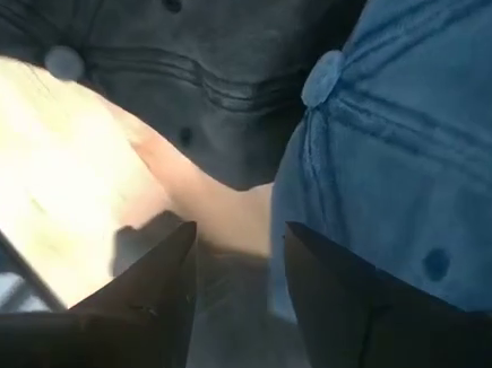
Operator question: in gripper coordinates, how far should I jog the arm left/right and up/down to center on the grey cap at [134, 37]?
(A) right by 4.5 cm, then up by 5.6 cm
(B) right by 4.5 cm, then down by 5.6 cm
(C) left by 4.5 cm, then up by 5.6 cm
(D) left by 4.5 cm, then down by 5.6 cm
C
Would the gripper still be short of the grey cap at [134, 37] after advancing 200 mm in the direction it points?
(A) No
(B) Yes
A
